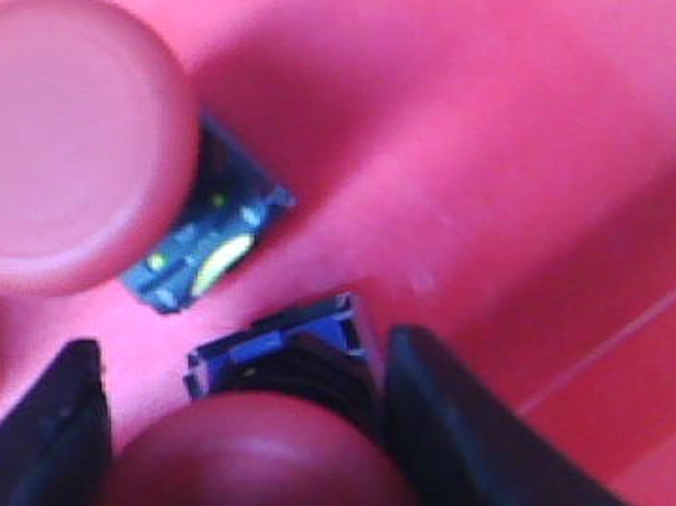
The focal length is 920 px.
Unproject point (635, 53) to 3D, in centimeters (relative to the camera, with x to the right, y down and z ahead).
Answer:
(5.5, -3.7, 17.6)

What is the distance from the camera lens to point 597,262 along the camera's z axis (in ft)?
0.573

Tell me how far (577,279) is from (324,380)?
0.252 feet

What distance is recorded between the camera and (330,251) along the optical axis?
0.179m

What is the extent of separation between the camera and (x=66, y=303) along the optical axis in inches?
7.19

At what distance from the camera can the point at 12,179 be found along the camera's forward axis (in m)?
0.106

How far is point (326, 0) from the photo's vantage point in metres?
0.181

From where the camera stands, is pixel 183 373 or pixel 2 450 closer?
pixel 2 450

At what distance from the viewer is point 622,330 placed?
0.570 feet

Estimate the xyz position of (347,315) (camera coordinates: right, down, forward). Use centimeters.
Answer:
(0.1, 1.0, 15.2)

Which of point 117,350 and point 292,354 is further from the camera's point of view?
point 117,350

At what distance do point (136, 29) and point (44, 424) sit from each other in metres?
0.047

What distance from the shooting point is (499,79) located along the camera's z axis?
0.178 metres

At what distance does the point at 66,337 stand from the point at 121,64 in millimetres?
90

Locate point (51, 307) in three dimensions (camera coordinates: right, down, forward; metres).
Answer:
(-0.057, 0.011, 0.183)

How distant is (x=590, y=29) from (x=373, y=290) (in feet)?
0.209

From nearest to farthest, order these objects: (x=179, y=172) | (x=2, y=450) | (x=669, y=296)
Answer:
(x=2, y=450)
(x=179, y=172)
(x=669, y=296)

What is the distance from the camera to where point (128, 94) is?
0.106 metres

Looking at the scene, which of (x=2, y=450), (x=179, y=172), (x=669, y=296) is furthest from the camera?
(x=669, y=296)

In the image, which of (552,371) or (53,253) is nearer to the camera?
(53,253)

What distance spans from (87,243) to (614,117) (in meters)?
0.109

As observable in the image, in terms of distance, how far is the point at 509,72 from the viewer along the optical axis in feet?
0.584
